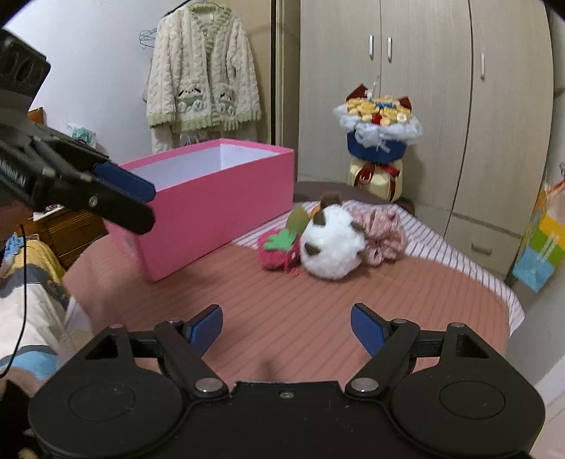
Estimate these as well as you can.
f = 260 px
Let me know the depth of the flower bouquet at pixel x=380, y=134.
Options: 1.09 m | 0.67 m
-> 0.67 m
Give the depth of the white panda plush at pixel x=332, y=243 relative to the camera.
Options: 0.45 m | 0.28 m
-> 0.28 m
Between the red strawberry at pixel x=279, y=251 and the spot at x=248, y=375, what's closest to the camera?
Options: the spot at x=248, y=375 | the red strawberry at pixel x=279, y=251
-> the spot at x=248, y=375
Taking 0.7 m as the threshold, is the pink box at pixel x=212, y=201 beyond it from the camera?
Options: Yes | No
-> No
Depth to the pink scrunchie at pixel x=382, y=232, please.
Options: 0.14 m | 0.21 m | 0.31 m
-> 0.31 m
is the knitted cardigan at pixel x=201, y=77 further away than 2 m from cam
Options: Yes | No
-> No
